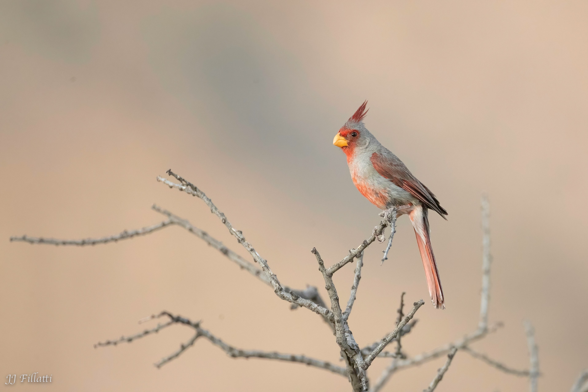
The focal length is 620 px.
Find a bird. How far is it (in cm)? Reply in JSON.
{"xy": [391, 189], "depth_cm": 57.6}
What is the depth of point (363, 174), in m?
0.590
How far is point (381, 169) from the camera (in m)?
0.584
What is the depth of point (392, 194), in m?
0.576
